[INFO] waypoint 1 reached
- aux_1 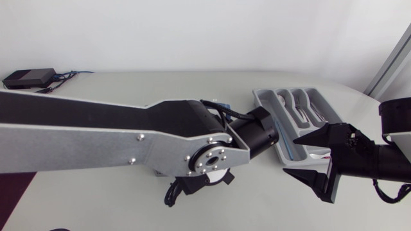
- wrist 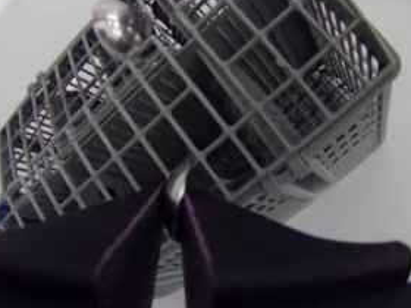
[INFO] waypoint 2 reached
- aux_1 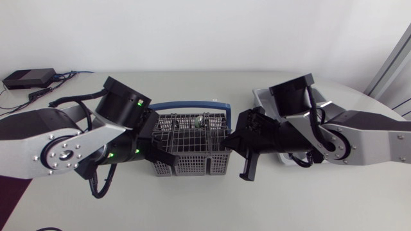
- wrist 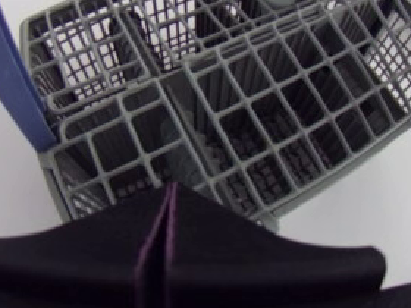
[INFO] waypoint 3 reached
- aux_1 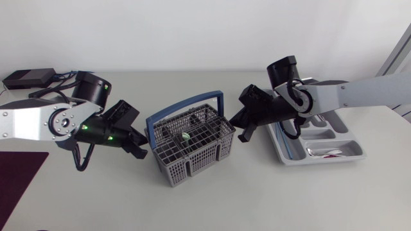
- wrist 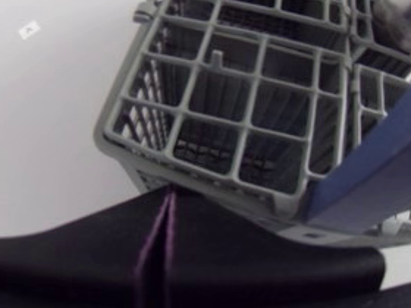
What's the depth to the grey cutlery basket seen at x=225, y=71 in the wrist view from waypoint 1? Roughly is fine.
5 inches

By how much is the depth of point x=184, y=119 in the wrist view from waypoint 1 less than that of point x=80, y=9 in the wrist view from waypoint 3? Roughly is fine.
5 inches

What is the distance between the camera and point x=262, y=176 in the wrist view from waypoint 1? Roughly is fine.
4 inches

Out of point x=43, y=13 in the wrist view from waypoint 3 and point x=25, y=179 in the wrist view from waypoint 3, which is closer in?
Point x=25, y=179 in the wrist view from waypoint 3

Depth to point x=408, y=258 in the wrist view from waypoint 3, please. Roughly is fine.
8 inches

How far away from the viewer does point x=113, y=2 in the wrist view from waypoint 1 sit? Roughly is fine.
6 inches

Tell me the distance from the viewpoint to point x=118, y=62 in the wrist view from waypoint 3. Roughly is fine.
9 inches

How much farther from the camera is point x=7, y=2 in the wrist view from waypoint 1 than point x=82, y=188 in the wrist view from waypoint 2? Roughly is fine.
18 inches

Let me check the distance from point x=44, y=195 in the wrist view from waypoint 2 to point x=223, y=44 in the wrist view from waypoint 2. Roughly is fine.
7 inches

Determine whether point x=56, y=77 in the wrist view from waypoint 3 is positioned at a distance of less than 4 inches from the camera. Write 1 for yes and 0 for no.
0

